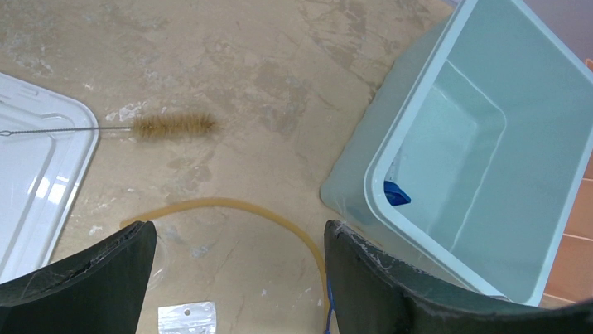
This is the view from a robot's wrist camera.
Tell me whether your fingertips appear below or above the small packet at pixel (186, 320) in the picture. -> Above.
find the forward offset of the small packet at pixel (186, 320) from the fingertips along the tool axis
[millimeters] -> 50 mm.
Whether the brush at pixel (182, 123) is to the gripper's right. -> No.
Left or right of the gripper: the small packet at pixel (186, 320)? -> Left.
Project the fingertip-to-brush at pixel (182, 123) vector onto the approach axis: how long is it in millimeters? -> 210 mm.
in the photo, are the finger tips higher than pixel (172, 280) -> Yes.
